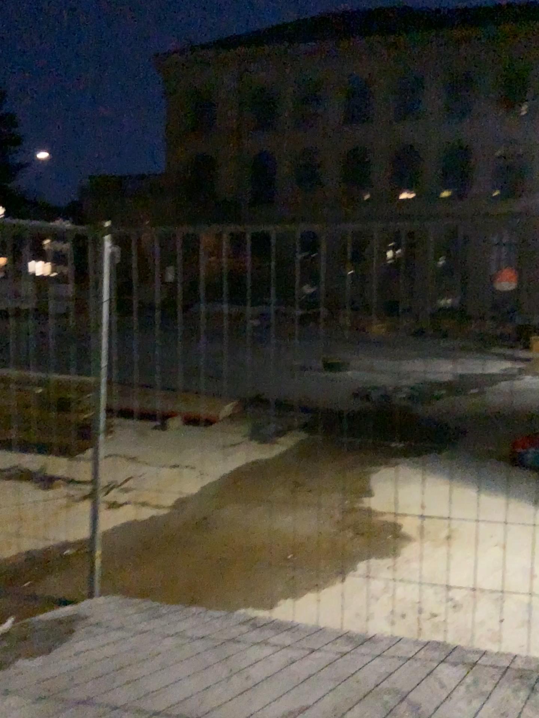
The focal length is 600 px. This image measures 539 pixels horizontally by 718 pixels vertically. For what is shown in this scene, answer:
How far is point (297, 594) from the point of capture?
330 cm

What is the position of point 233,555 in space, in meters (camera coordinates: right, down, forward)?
(-0.22, 1.29, 3.78)

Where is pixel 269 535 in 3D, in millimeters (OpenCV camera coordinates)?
(8, 1263, 4086)

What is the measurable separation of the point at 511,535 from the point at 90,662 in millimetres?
2972

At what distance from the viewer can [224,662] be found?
87.6 inches

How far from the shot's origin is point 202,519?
173 inches

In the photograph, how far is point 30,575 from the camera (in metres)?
3.33

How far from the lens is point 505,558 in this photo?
12.4 feet

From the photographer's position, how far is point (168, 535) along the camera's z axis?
163 inches

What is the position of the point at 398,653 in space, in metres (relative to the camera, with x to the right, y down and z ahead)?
(0.50, 1.16, 2.29)

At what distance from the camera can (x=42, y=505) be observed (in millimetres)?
4398

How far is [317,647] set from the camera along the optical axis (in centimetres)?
234

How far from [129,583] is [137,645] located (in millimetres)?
1089

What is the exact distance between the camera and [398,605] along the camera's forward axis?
3162mm
